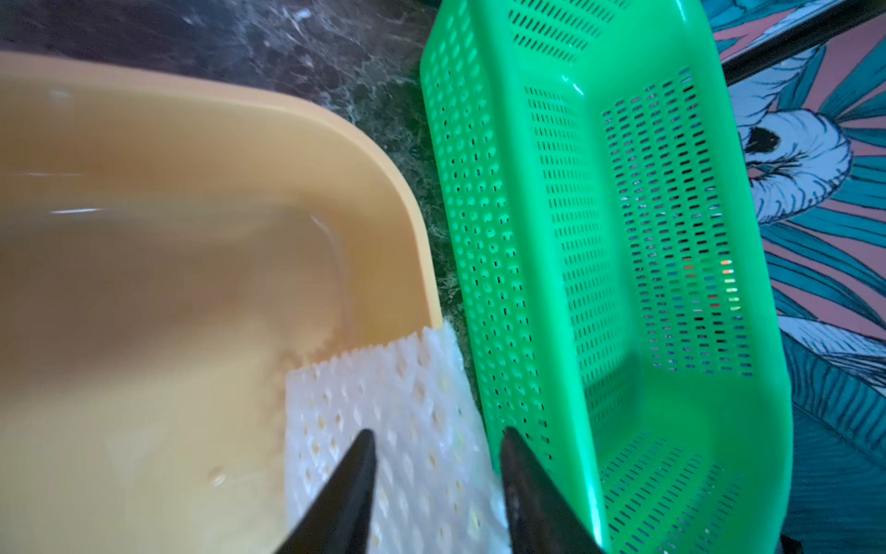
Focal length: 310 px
How much further along its pointing direction must the tool tip go to reach the level of the yellow tub at column 213, row 239?
[A] 6.4 centimeters [B] 2.0 centimeters [C] 3.5 centimeters
A
How far up or down in the gripper frame must the TCP shift to be aligned with the yellow tub at column 213, row 239?
[A] 3.7 centimeters down [B] 3.7 centimeters up
B
gap between jaw tips and the green basket at column 625, row 343?
[A] 55.0 centimeters [B] 13.9 centimeters [C] 7.0 centimeters [D] 27.6 centimeters
D
Is the gripper more to the left than the yellow tub at column 213, row 239 is?
[A] No [B] Yes
A
